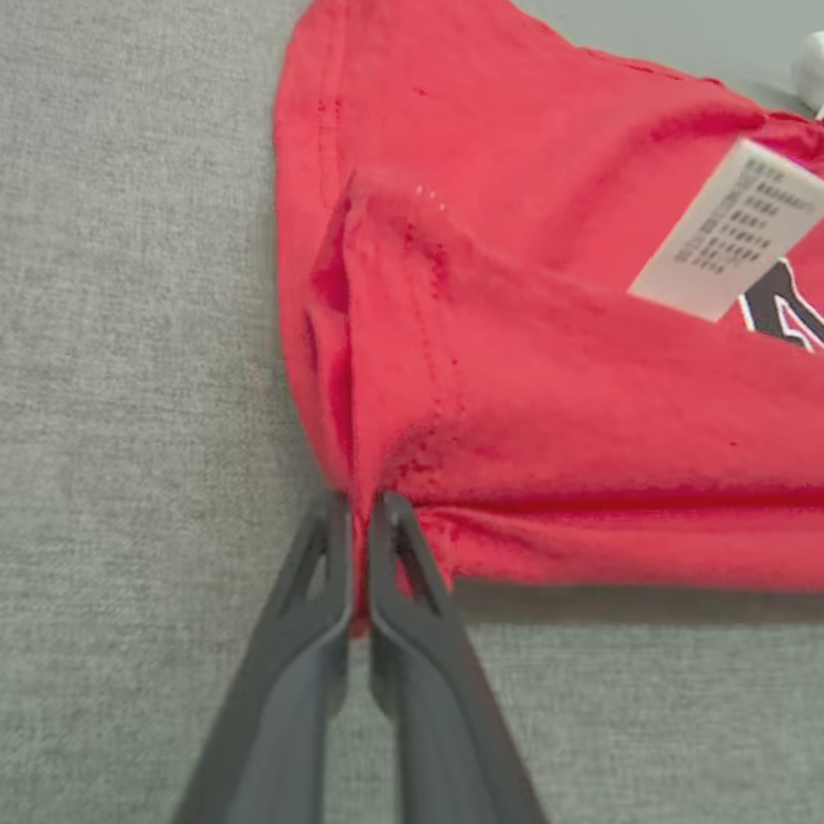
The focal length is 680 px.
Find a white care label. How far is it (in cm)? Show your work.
Position in the image: (763, 202)
Edges: (685, 311), (793, 163)
Size in the image = sqrt((793 - 685)^2 + (311 - 163)^2) = 183 px
Real size: about 4.1 cm
Depth = focal length * real size / size in the image = 680 * 4.1 / 183 = 15.2 cm
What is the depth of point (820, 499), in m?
0.165
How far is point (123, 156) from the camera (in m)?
0.161
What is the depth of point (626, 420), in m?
0.149
